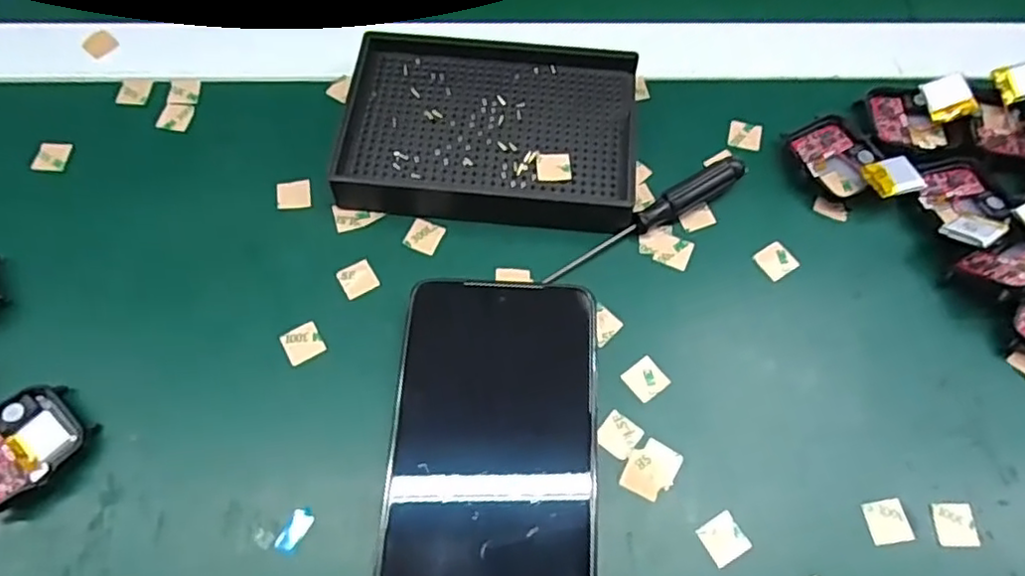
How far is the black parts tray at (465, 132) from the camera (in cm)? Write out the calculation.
Edges: (341, 124), (634, 147)
Real size across the view ≈ 14.3 cm
Size in the image = √((634 − 341)² + (147 − 124)²) = 294 px
Focal length ≈ 660 px
Distance = focal length × real size / size in the image = 660 × 14.3 / 294 = 32.1 cm
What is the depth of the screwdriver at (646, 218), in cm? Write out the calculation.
Edges: (543, 280), (744, 163)
Real size across the view ≈ 10.5 cm
Size in the image = √((744 − 543)² + (280 − 163)²) = 233 px
Distance = focal length × real size / size in the image = 660 × 10.5 / 233 = 29.7 cm
